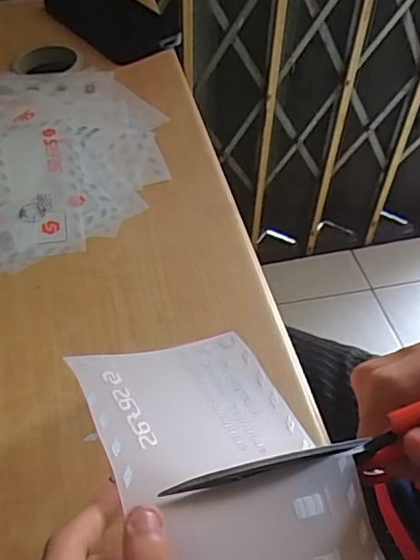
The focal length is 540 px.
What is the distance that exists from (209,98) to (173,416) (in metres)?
0.895

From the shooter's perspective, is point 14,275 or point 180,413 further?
point 14,275

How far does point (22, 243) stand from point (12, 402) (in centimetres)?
12.4

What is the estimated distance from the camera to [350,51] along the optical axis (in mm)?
1118

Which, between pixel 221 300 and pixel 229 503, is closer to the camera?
pixel 229 503

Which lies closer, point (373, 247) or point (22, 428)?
point (22, 428)

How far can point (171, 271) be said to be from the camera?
358 millimetres

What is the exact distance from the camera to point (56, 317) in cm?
33.0

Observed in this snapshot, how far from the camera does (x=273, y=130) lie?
1.194 meters

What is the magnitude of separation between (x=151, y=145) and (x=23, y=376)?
0.224m

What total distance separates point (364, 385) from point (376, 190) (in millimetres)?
1165

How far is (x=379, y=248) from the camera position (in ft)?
4.823

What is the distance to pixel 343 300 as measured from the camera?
1356mm

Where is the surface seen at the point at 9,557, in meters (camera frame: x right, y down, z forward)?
(-0.093, 0.130, 0.231)

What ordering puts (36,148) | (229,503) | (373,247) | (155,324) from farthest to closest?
(373,247)
(36,148)
(155,324)
(229,503)

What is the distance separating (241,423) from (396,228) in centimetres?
136.5

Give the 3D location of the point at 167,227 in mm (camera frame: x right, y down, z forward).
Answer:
(-31, -35, 387)

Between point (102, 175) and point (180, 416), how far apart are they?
0.224m

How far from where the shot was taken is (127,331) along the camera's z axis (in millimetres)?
327

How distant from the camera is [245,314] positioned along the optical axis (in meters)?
0.338

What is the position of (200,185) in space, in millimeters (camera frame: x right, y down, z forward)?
(-8, -67, 416)

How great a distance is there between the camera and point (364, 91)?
1.163 m

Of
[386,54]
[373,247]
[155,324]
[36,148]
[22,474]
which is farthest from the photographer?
[373,247]
